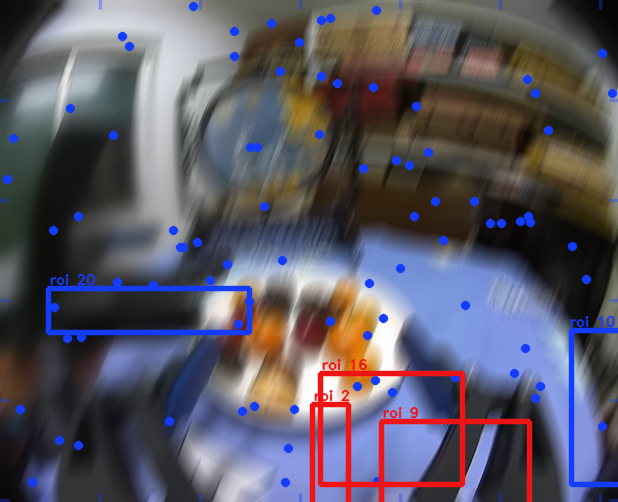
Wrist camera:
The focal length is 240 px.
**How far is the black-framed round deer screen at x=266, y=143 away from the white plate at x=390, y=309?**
40.1 cm

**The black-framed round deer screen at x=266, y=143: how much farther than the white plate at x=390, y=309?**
15.6 cm

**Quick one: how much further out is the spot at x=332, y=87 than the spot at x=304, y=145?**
47.6 cm

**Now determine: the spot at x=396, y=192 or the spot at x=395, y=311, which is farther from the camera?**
The spot at x=396, y=192

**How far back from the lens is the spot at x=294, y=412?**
17.8 cm

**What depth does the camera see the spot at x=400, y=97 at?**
90.8 cm

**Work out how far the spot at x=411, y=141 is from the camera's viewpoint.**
96.8 cm

